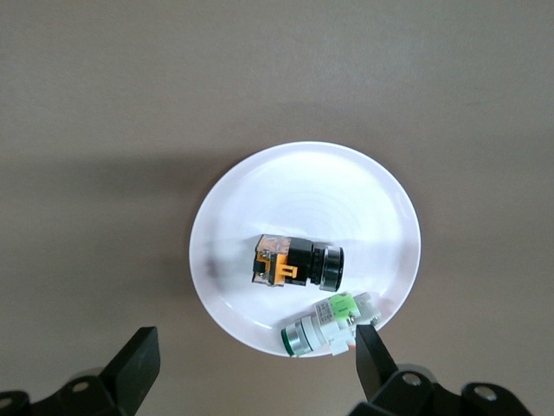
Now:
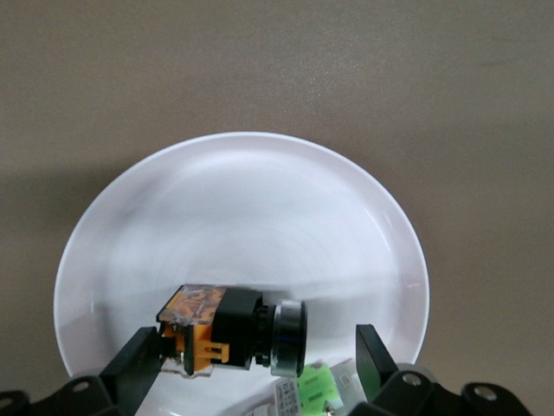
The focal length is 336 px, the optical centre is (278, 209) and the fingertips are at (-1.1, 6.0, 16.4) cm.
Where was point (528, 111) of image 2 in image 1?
[496, 135]
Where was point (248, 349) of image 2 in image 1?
[308, 271]
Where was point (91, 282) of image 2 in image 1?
[207, 228]
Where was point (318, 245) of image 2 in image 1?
[351, 214]
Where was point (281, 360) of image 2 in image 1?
[327, 280]
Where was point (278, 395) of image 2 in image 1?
[318, 310]
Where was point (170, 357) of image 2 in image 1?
[260, 273]
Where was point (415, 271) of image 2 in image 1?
[413, 236]
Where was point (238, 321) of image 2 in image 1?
[303, 254]
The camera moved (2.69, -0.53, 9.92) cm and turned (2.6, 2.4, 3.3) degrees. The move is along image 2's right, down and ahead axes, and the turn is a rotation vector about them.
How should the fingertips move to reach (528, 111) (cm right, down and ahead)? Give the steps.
Same point in image 1: (496, 135)
Lens distortion: small
With the camera's turn undone = (496, 135) rotated by (-2.6, -2.4, -3.3) degrees = (471, 141)
Shift in x = 471 - 528 = -57 px
Pixels from centre = 471 - 278 = 193 px
Depth = (focal length × move right - pixels from centre × move ahead) / shift = (336 × 2.69 - 193 × 9.92) / (-57) = (903.84 - 1914.56) / (-57) = -1010.72 / (-57) = 17.7 cm
Right of the camera = (x - centre x) × depth / focal length = (528 - 278) × 17.7 / 336 = 13.2 cm
Down from the camera = (y - centre y) × depth / focal length = (111 - 209) × 17.7 / 336 = -5.2 cm
From the fingertips = (right, down, depth) - fingertips = (13.2, -5.2, 17.7) - (-1.1, 6.0, 16.4) = (14.3, -11.2, 1.3) cm
Between the fingers? no
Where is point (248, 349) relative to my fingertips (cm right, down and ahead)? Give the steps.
Same point in image 1: (308, 271)
Lens distortion: small
With the camera's turn undone = (308, 271) rotated by (-2.6, -2.4, -3.3) degrees = (298, 285)
Shift in y = 285 - 349 = -64 px
Pixels from centre = 285 - 209 = 76 px
Depth = (focal length × move down - pixels from centre × move ahead) / shift = (336 × (-0.53) - 76 × 9.92) / (-64) = (-178.08 - 753.92) / (-64) = -932 / (-64) = 14.6 cm
Right of the camera = (x - centre x) × depth / focal length = (248 - 278) × 14.6 / 336 = -1.3 cm
Down from the camera = (y - centre y) × depth / focal length = (349 - 209) × 14.6 / 336 = 6.1 cm
From the fingertips = (right, down, depth) - fingertips = (-1.3, 6.1, 14.6) - (-1.1, 6.0, 16.4) = (-0.2, 0.1, -1.8) cm
Between the fingers? yes
